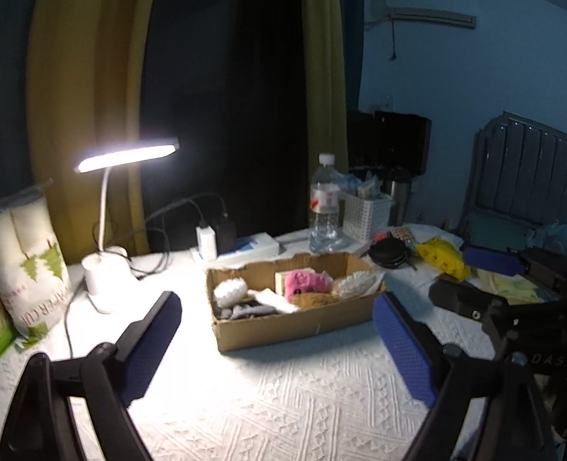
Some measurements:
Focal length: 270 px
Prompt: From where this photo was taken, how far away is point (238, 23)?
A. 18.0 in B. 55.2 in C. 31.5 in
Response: C

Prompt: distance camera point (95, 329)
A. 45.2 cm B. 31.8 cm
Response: B

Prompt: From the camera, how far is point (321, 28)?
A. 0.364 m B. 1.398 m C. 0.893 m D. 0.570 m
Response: C

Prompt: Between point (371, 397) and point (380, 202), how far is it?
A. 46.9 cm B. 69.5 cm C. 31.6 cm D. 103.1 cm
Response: A

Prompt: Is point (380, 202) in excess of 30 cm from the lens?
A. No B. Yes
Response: B

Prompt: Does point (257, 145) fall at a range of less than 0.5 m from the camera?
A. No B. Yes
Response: A

